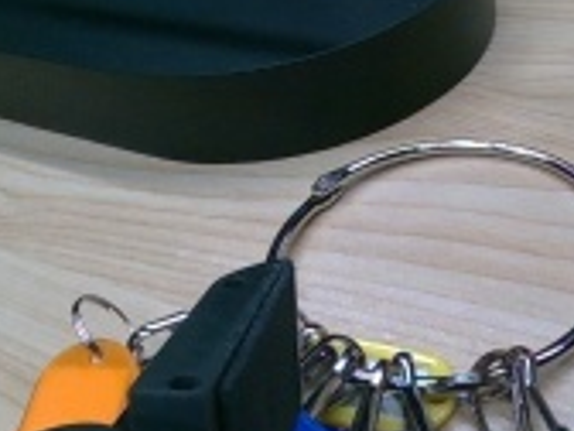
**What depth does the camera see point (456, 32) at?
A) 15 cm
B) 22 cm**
B

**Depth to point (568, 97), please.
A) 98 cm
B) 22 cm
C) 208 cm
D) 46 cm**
B

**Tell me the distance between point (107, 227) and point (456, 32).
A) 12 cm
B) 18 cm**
A

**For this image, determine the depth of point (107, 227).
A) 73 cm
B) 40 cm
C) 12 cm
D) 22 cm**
D

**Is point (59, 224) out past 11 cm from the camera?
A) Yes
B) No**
A

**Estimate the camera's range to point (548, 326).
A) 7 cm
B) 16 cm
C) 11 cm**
B

